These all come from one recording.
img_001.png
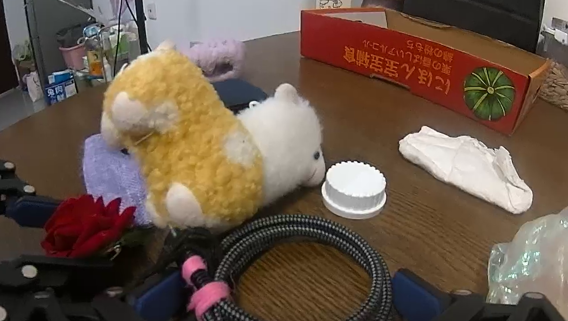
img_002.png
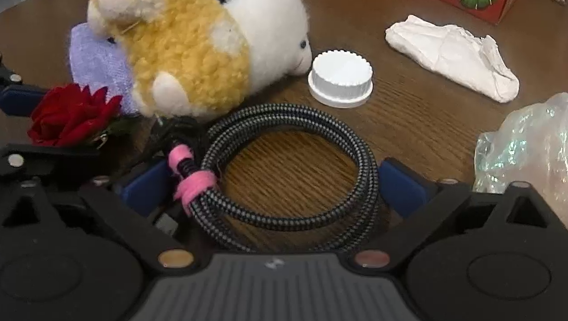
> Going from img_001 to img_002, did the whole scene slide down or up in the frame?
up
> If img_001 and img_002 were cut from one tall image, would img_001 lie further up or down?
up
